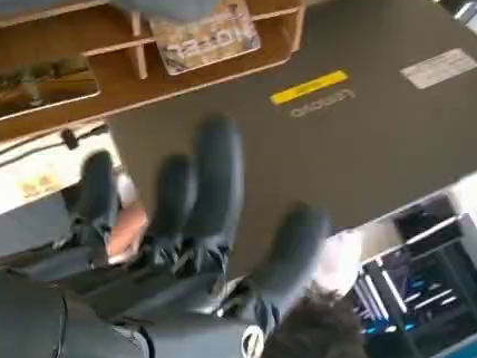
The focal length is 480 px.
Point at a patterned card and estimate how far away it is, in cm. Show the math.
Position in the image: (201, 42)
Endpoints: (157, 45), (248, 11)
Apparent size = sqrt((248 - 157)**2 + (45 - 11)**2) = 97 px
Real size ~ 5.4 cm
Distance = focal length * real size / apparent size = 480 * 5.4 / 97 = 26.7 cm
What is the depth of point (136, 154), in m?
0.414
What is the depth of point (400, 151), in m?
0.387
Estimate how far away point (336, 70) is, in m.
0.450
